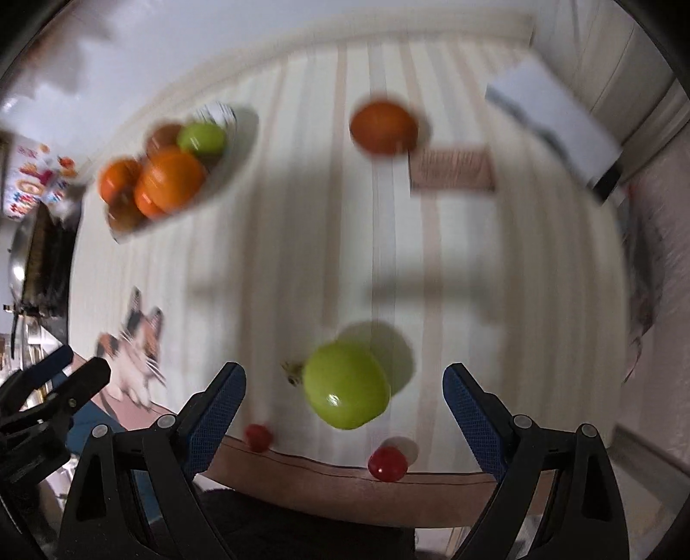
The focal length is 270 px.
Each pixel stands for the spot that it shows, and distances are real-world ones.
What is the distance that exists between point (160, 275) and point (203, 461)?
0.28 meters

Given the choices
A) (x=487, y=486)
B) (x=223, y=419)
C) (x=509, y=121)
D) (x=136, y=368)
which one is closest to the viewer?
(x=223, y=419)

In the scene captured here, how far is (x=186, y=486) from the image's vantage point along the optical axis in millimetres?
42

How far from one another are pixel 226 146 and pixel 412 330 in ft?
0.85

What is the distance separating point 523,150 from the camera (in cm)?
17.2

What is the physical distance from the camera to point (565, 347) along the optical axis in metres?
0.15

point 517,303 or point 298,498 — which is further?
point 298,498

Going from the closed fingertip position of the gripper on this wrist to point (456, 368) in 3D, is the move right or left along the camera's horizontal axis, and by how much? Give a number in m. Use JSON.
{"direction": "right", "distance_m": 0.045}

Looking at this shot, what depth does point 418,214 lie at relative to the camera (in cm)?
19.4

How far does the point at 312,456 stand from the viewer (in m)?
0.20

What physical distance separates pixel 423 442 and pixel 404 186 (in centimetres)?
20.3

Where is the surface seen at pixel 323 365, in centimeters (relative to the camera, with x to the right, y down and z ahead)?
(-1.2, 4.5, 16.1)

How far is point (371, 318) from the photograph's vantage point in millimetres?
197

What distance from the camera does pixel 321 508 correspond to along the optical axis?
189 millimetres

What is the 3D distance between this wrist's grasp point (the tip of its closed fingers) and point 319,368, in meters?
0.04

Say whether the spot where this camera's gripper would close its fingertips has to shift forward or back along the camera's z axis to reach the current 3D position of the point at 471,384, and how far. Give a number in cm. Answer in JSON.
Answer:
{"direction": "back", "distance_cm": 4.2}

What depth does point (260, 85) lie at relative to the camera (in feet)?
0.86

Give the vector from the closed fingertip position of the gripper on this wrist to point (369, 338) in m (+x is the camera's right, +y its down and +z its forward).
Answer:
(0.019, -0.003, 0.067)

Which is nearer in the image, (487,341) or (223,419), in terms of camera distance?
(223,419)

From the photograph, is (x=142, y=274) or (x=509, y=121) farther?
(x=142, y=274)

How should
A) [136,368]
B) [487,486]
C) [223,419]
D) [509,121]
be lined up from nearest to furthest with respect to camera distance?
[223,419]
[487,486]
[509,121]
[136,368]

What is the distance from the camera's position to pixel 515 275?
170 mm

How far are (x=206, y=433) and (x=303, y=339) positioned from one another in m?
0.14

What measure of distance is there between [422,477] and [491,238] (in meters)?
0.20

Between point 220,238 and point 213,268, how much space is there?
3.1 centimetres

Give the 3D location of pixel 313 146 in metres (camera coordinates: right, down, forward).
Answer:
(-0.028, -0.140, 0.226)

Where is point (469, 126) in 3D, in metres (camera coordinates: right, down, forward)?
(0.115, -0.152, 0.187)
